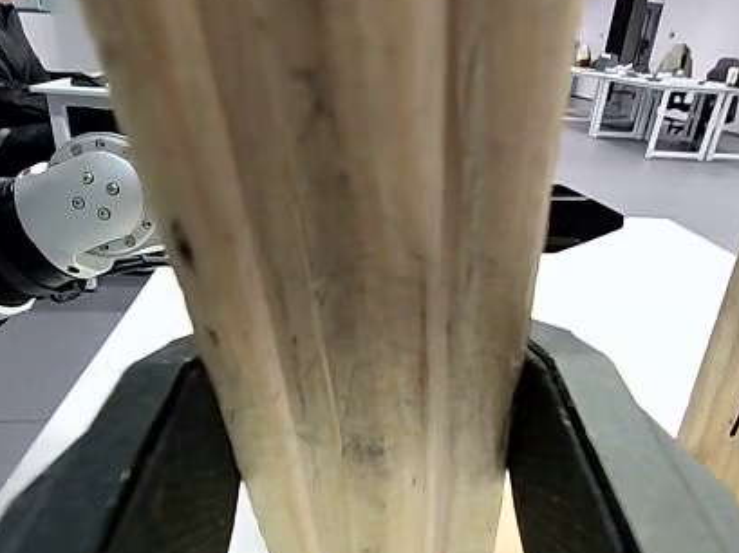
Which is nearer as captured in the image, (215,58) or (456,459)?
(215,58)

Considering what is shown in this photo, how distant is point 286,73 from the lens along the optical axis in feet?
0.188

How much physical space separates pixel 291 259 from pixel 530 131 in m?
0.030

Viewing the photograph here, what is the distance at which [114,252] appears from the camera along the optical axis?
260mm

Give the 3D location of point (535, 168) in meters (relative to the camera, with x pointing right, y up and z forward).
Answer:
(0.019, 0.012, 0.063)

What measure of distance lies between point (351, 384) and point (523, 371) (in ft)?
0.078

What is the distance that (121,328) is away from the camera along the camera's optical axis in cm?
43.8

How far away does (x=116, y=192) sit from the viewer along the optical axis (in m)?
0.248

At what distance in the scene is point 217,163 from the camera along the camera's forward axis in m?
0.060

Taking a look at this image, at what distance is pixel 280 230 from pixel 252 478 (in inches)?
1.59

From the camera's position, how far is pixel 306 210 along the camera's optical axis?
0.062 m

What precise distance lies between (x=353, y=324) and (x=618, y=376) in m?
0.034

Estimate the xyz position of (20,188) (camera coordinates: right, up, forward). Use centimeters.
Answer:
(-15.6, 3.9, 24.6)

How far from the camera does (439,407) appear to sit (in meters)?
0.074

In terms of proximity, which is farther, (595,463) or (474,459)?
(474,459)

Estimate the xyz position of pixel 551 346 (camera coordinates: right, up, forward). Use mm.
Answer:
(25, -10, 75)

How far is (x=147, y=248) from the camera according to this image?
269 millimetres

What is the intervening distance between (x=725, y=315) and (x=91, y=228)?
258mm

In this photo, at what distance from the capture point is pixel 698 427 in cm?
19.3

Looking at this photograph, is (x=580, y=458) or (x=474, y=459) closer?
(x=580, y=458)

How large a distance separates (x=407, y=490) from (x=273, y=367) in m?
0.029
